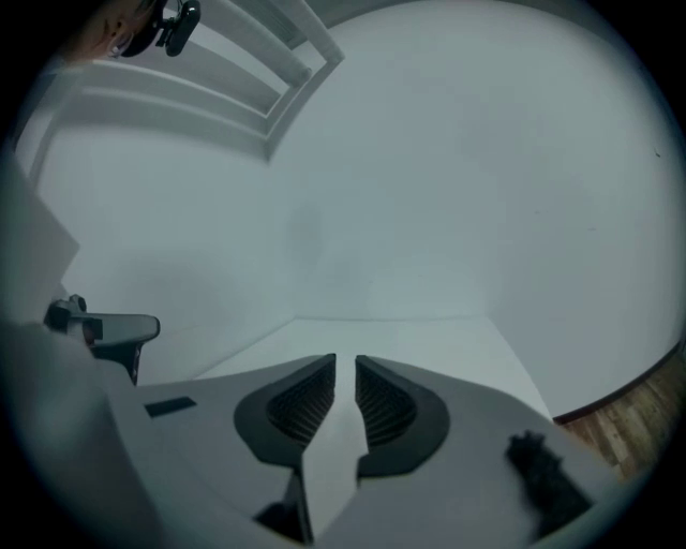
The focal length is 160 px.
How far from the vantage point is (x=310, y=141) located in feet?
1.934

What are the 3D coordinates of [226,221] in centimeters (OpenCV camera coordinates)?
(-45.6, -20.2, 53.1)

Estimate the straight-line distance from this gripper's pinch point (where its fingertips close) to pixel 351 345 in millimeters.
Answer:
381

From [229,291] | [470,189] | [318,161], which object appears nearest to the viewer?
[470,189]

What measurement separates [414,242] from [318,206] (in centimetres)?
39.2

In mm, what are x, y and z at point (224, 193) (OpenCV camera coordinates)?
(-477, -319, 521)

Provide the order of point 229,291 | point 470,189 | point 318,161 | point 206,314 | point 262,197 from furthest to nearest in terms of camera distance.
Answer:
point 262,197 → point 318,161 → point 229,291 → point 206,314 → point 470,189

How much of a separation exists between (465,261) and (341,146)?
0.606 metres

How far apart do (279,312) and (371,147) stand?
781 millimetres

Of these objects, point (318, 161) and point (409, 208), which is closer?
point (409, 208)

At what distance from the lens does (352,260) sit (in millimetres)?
597

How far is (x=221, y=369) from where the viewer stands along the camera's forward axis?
38.2 centimetres

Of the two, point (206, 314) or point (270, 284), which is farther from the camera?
point (270, 284)

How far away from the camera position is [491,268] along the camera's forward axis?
395 millimetres

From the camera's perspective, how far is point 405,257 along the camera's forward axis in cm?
51.0

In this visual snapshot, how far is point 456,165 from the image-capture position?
388 mm

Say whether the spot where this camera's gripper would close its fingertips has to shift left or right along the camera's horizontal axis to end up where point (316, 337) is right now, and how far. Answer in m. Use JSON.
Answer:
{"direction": "left", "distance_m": 0.090}

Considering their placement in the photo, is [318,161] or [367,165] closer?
[367,165]

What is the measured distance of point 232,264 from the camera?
1.781ft

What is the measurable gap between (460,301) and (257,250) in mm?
798

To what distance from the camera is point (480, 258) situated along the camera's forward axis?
40.7 centimetres

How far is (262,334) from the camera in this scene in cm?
61.3

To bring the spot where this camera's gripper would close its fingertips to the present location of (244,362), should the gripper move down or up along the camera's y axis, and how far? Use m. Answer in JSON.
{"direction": "down", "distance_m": 0.224}

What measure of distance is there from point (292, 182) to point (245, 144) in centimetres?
33.4

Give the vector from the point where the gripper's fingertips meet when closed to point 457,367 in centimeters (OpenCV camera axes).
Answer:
(24.5, 14.6, 16.8)

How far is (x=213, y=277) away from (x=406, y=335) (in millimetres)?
663

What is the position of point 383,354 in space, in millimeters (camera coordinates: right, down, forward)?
(99, 208, 385)
